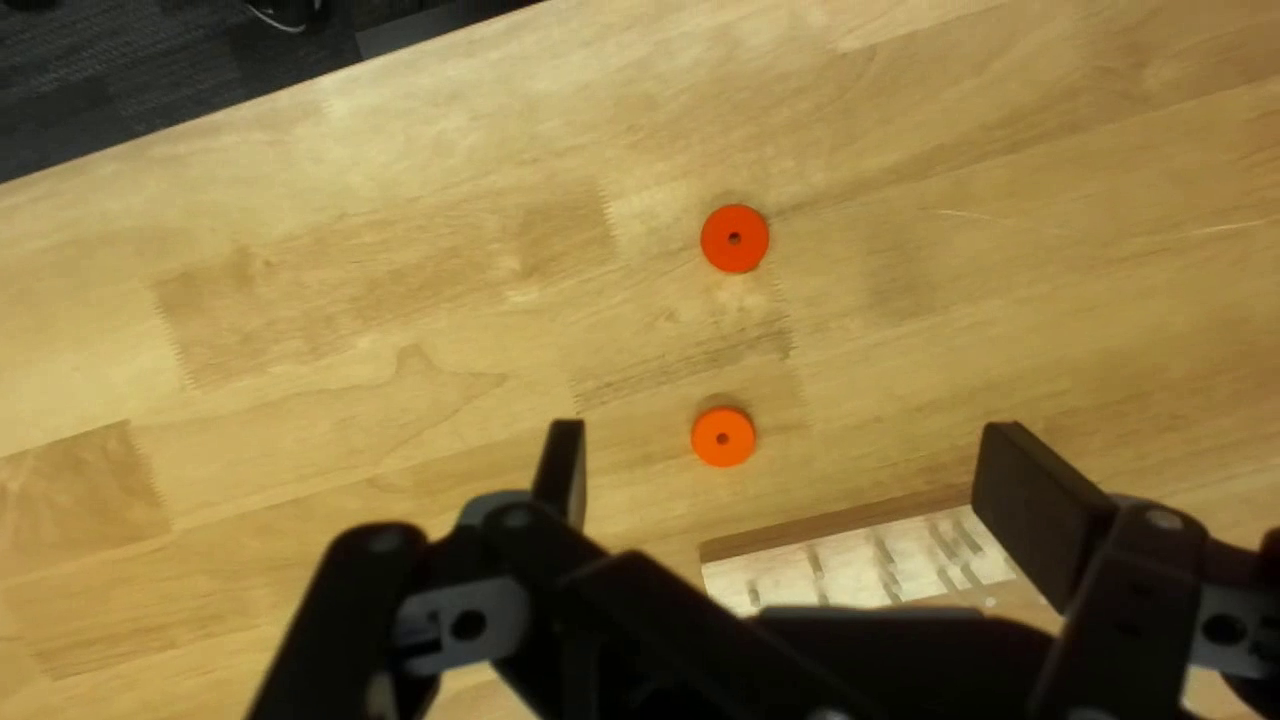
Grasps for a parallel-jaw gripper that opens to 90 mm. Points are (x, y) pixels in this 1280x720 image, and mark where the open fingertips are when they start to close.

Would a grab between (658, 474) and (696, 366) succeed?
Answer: No

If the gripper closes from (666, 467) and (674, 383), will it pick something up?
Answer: No

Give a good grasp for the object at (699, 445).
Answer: [[673, 441], [770, 423]]

